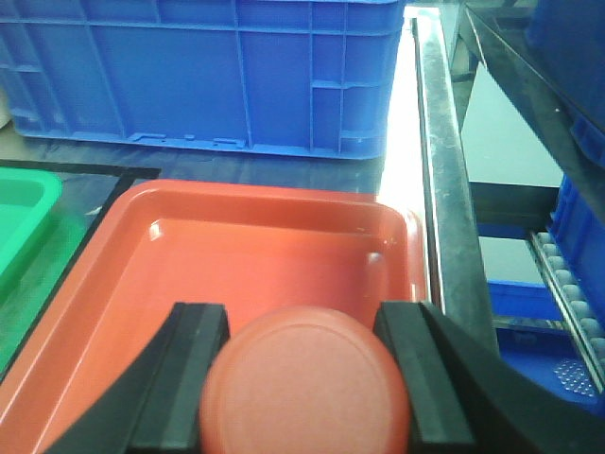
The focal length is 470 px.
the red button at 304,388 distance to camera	82 millimetres
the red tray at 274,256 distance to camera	396 millimetres
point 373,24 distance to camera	387 millimetres
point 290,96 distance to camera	446 millimetres
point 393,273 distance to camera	367 millimetres
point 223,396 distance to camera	80 millimetres
